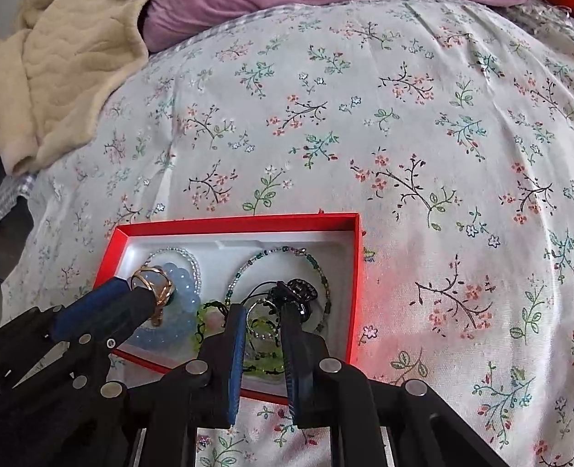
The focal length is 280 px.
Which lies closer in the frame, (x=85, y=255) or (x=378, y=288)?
(x=378, y=288)

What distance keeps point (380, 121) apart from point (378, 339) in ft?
0.582

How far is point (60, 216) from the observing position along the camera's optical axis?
378 millimetres

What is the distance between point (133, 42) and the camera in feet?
1.376

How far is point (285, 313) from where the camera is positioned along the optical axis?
113mm

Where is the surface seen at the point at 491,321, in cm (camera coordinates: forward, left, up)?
(13.1, -12.5, -5.1)

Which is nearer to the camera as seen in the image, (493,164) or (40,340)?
(40,340)

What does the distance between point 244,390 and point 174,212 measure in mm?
192

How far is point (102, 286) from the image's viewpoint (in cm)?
14.4

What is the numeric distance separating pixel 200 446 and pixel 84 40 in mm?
744

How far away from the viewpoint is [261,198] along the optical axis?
229mm

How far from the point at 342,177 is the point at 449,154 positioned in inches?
3.57

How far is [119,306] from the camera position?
125 millimetres

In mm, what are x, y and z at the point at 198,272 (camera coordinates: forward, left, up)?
(173, 57, -25)

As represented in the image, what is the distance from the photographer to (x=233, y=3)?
391 mm

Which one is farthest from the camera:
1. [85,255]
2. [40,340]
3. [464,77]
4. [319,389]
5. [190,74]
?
[190,74]

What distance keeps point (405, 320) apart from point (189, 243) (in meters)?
0.148

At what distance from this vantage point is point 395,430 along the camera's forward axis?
0.062 meters

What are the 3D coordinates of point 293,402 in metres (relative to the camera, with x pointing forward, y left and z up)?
(0.070, -0.003, -0.048)

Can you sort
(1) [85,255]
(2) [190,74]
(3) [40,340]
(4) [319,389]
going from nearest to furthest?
(4) [319,389] → (3) [40,340] → (1) [85,255] → (2) [190,74]

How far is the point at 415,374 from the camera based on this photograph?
0.437ft

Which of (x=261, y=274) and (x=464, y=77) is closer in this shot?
(x=261, y=274)

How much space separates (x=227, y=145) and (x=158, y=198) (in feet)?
0.288
